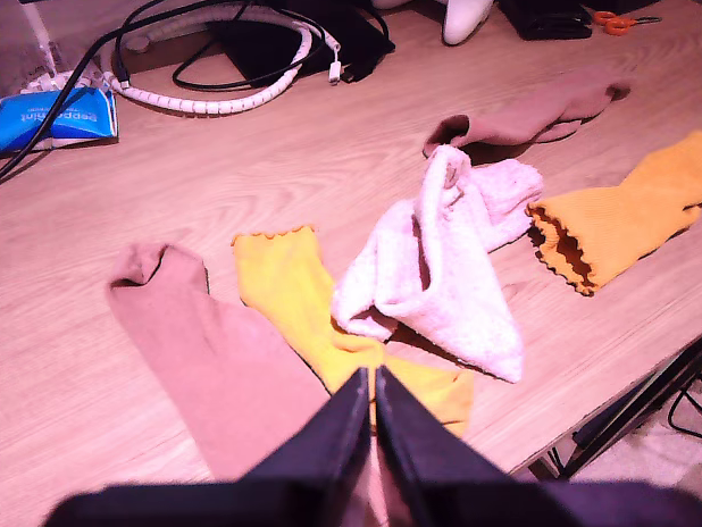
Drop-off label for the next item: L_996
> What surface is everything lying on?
a light wood-grain tabletop
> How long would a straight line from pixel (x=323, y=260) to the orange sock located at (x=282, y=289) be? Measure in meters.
0.048 meters
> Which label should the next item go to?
The next item should go to L_996.
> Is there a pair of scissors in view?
yes, near the top right
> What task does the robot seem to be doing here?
sorting or picking up socks
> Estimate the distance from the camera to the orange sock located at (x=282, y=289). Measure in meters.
0.362 meters
